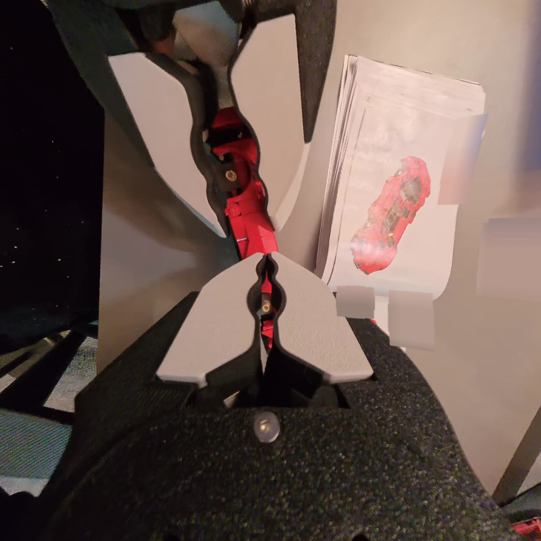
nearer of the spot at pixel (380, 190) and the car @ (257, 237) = car @ (257, 237)
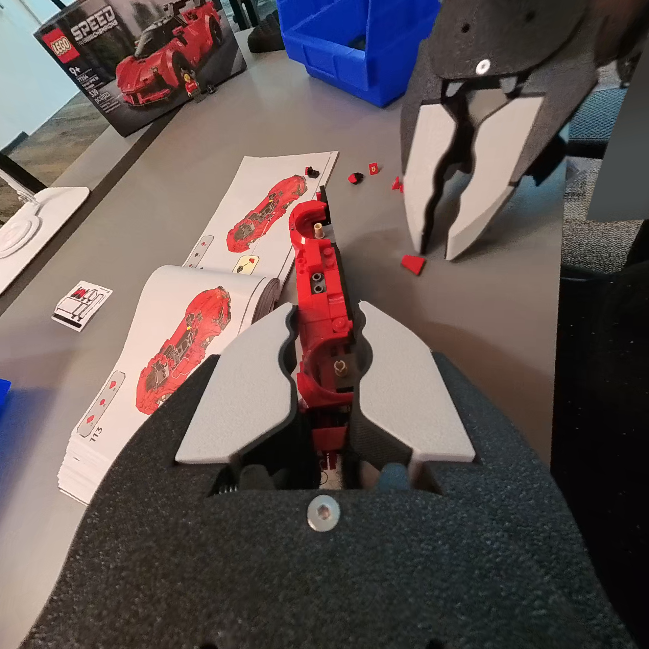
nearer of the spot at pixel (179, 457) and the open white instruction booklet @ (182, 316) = spot at pixel (179, 457)
